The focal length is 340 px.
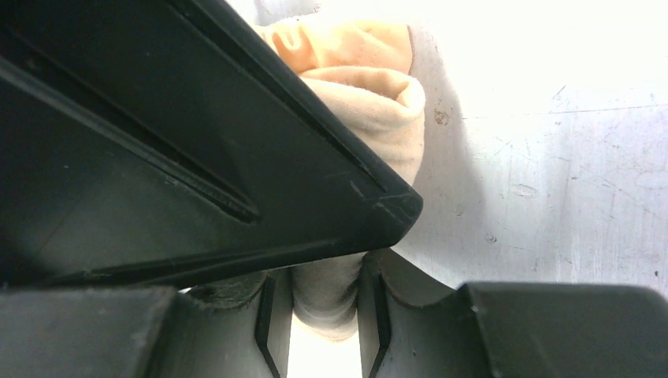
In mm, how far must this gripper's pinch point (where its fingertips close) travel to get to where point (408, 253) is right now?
37

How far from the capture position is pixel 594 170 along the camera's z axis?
85 mm

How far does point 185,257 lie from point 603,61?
0.098m

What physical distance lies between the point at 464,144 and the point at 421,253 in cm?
5.1

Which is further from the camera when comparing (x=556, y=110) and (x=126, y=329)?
(x=556, y=110)

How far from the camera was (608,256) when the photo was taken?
0.090m

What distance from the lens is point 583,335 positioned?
0.031 m

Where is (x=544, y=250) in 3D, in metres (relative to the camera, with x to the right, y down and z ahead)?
(0.064, 0.018, 0.102)

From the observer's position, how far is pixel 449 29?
0.317 feet

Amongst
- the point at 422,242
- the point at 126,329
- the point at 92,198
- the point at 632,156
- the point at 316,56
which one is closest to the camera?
the point at 126,329

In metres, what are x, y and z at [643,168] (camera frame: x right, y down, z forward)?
(0.072, -0.005, 0.078)

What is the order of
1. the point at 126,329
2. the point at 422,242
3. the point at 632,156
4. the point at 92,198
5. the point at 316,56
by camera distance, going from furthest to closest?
the point at 422,242 → the point at 316,56 → the point at 632,156 → the point at 92,198 → the point at 126,329

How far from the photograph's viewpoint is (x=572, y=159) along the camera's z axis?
3.44 inches

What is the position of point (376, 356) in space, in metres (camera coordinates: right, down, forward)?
(0.010, 0.039, 0.078)

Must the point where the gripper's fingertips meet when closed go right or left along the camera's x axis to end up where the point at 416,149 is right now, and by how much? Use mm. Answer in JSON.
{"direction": "right", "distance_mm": 27}

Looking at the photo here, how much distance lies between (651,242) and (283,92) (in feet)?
0.309

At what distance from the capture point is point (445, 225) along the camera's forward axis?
12.5 centimetres

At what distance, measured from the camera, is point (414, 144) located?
9.4 centimetres

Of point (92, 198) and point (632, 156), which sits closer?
point (92, 198)

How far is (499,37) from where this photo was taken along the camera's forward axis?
0.088 metres

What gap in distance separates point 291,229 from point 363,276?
0.146 feet

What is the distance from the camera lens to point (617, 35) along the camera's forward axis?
72mm

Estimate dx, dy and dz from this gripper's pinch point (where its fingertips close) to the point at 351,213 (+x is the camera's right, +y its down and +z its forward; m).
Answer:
(0.007, -0.013, -0.080)

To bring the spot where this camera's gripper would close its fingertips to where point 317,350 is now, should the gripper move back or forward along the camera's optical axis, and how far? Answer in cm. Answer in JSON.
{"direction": "forward", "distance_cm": 10.1}

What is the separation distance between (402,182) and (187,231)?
4.3cm

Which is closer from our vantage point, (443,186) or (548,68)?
(548,68)

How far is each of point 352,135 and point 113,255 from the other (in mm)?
47
